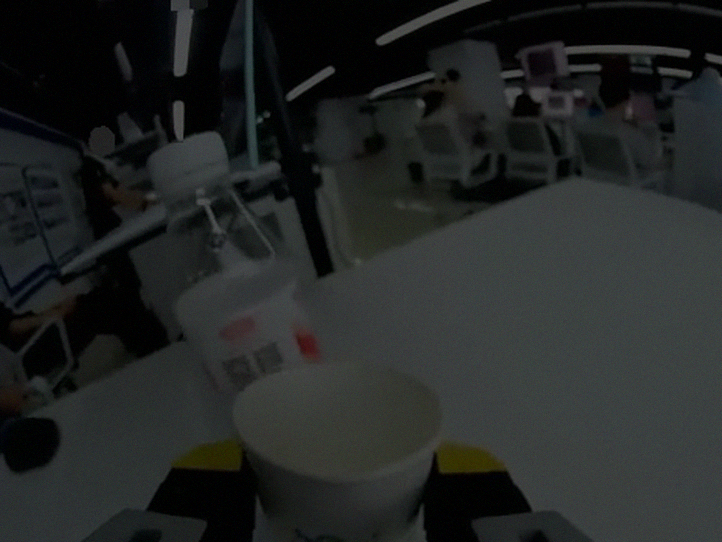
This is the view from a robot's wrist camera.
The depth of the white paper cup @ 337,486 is 6.3 cm.
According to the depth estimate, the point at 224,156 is 11.6 cm from the camera.
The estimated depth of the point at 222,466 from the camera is 7.5 cm.
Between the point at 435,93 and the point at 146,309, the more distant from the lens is the point at 435,93.
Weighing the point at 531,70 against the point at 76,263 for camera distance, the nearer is the point at 76,263.
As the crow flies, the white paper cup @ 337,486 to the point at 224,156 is 11.8 cm.
